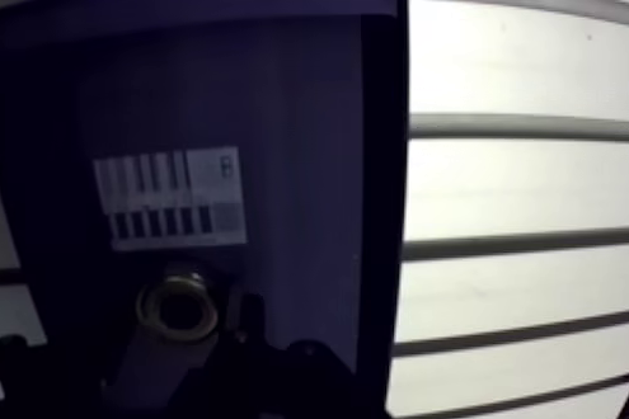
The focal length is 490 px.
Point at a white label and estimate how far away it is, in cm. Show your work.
Pixel: (169, 193)
Edges: (101, 205), (241, 194)
Span in pixels = sqrt((241 - 101)^2 + (205 - 194)^2) = 140 px
Actual span: about 5.0 cm
Depth = focal length * actual span / span in pixels = 490 * 5.0 / 140 = 17.5 cm
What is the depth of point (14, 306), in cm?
19.5
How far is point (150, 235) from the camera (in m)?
0.171
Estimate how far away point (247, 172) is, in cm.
16.1
